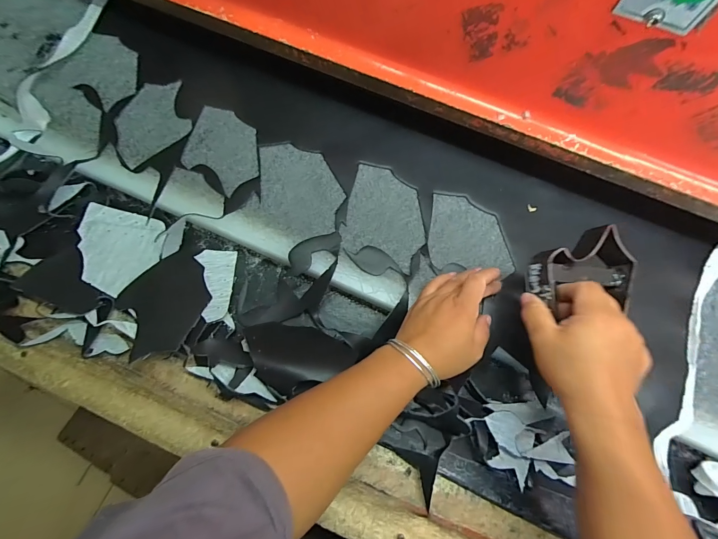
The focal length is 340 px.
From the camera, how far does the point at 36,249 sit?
432 millimetres

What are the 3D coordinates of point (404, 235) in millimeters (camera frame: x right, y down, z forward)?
(58, -43, 435)

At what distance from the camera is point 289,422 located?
0.874 ft

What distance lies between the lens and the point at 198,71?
0.493 metres

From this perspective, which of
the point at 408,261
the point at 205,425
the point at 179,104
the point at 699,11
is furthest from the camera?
the point at 179,104

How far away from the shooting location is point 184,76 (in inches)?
19.50

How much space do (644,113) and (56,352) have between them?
25.98 inches

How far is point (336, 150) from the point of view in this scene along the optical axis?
46.7 cm

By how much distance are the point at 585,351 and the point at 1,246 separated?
0.667m

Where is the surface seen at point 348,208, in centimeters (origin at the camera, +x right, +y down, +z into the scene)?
(-1.3, -7.9, 44.4)

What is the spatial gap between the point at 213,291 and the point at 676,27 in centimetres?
51.4

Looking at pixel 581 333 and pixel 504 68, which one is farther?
pixel 504 68

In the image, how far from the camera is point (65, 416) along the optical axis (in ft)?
3.822

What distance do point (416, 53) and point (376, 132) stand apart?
10.7cm

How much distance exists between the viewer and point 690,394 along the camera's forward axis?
37.9 cm

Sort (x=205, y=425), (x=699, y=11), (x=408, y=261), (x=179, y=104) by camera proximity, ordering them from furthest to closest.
(x=179, y=104)
(x=408, y=261)
(x=205, y=425)
(x=699, y=11)

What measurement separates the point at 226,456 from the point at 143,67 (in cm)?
54.2

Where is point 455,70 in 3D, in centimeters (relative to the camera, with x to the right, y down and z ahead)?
(10.9, -22.6, 39.0)

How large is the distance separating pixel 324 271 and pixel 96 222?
30.5 cm

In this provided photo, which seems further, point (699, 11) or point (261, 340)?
point (261, 340)

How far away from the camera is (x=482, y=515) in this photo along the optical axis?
14.23 inches

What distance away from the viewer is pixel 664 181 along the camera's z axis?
38.5cm

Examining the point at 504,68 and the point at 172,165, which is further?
the point at 172,165
